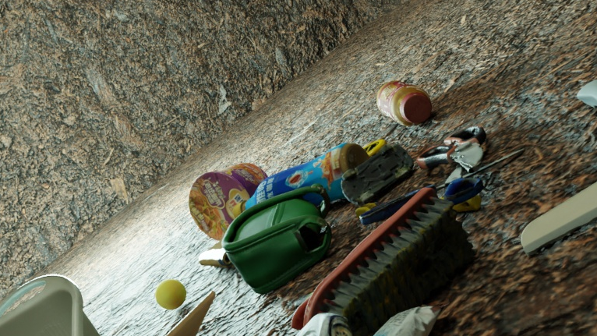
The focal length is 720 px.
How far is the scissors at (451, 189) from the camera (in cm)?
65.0
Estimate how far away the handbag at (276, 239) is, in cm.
79.8
